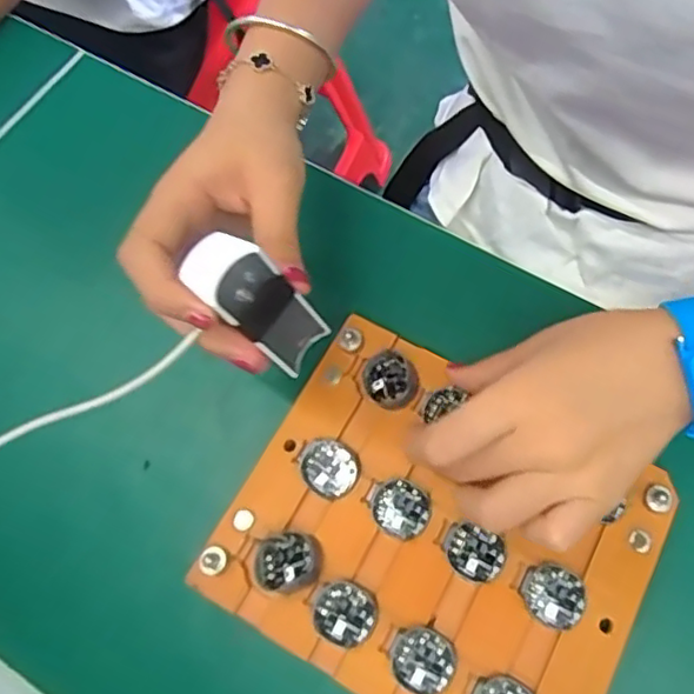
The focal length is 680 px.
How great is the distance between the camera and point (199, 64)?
2.492 ft

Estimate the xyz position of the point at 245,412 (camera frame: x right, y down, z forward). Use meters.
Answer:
(-0.051, 0.033, 0.383)

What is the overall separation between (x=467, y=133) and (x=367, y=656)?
0.997ft

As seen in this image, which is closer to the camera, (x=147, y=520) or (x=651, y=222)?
(x=651, y=222)

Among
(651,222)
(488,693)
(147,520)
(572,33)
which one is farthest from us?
(147,520)

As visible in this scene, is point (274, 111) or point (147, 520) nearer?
point (274, 111)

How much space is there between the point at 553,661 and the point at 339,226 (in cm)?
24.5

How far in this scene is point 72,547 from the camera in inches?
14.41

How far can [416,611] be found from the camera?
0.323 m

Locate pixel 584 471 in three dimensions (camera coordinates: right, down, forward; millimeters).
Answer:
(96, 50, 268)

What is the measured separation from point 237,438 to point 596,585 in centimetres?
19.5

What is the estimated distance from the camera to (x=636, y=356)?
0.265 meters

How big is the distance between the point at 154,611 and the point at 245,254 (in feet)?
0.639

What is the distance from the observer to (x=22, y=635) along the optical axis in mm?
346

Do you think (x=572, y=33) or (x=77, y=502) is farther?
(x=77, y=502)

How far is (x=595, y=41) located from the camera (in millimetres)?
220

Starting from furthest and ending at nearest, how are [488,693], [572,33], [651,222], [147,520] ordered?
[147,520] > [651,222] > [488,693] > [572,33]

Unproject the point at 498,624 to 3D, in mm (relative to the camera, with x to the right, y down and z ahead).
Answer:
(70, 124, 316)

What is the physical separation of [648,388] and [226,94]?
23.8 cm

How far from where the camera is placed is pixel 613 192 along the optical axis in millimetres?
325

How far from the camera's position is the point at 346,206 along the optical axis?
0.395 metres

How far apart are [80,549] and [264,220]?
0.187m

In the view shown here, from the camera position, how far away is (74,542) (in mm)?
367
